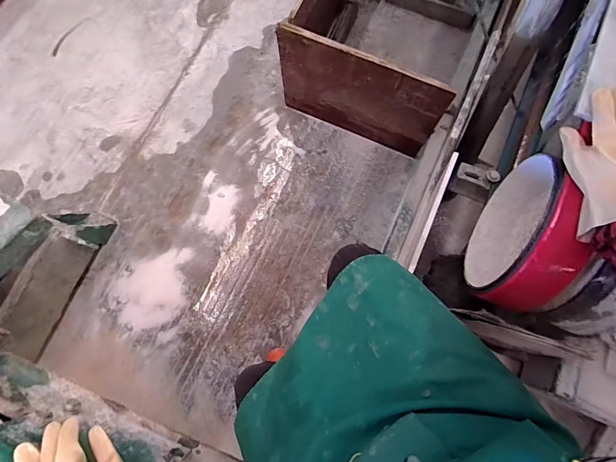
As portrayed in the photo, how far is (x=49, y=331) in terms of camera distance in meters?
1.15

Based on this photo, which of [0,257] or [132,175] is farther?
[132,175]

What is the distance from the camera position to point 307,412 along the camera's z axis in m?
0.51

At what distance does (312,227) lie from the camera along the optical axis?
1268 mm

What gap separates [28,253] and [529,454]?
46.59 inches

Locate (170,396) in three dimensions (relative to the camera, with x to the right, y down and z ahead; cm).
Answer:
(-45.7, 55.2, 112.9)

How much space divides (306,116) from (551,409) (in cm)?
123.9

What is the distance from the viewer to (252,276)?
1.22 metres

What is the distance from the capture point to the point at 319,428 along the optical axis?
0.48 meters

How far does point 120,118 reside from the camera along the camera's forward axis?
139.1cm

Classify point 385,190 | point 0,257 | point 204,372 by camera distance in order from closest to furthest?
point 0,257
point 204,372
point 385,190

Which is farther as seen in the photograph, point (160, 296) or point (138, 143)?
point (138, 143)

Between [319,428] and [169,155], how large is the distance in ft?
3.90

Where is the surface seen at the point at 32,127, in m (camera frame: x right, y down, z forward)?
(-1.132, -0.425, 1.393)

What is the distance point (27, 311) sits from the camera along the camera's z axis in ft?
3.36

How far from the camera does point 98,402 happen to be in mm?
675

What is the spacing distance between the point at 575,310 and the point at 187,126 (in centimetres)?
136.1

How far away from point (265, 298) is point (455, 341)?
80.9 cm

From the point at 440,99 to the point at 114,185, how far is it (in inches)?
47.45

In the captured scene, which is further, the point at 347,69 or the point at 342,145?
the point at 342,145

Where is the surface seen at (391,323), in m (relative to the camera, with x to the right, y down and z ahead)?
(0.127, 0.141, 0.516)

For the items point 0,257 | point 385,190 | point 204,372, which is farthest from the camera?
point 385,190

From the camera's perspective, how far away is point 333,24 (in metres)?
1.42
